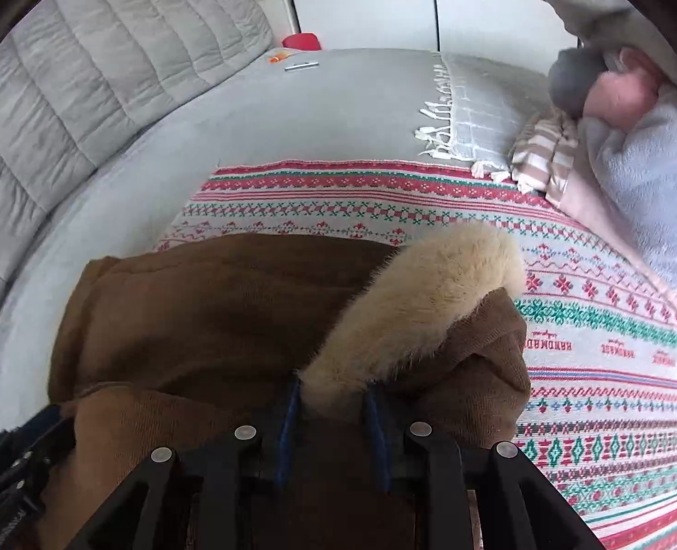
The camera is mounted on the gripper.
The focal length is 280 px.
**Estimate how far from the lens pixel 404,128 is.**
12.0 in

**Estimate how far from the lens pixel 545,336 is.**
5.6 in

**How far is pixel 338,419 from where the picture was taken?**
3.9 in

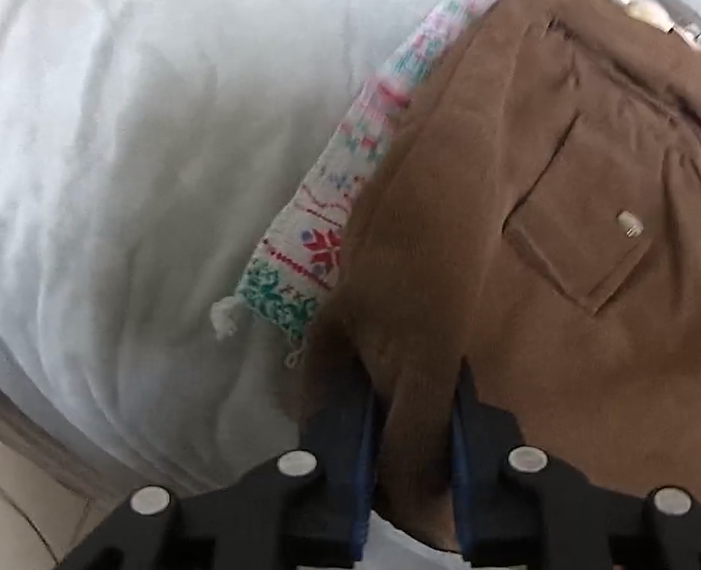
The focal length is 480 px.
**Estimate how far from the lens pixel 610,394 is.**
6.4 in

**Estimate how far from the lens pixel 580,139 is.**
9.9 in

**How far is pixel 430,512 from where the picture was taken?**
4.0 in

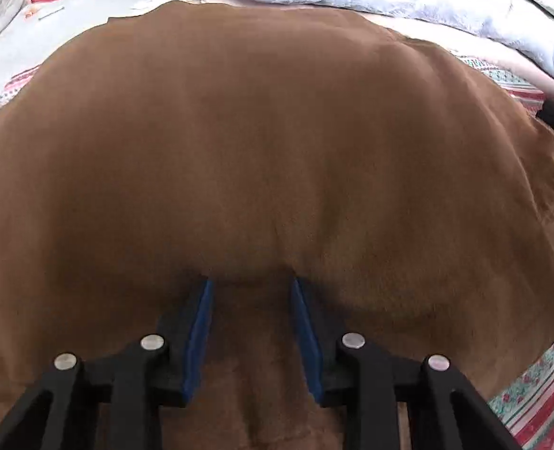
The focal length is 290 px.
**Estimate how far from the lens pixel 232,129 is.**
5.4 in

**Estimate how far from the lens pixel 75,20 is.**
17.5 in

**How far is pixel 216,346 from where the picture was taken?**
4.2 in

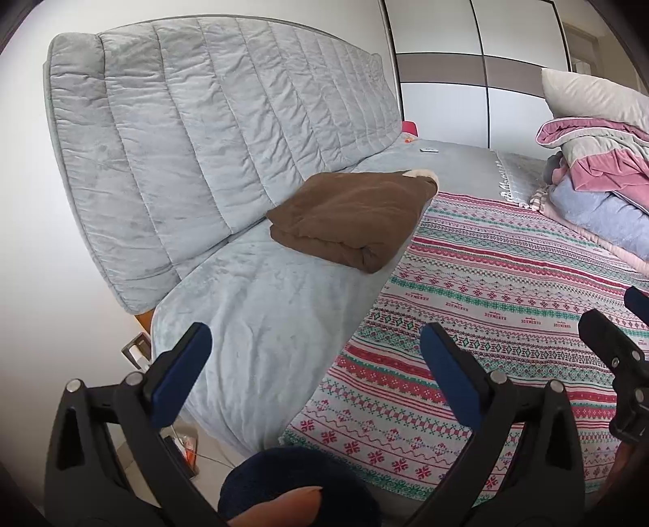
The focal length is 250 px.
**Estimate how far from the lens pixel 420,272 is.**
17.1 in

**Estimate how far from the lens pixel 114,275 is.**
12.9 in

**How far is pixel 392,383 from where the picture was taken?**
10.7 in

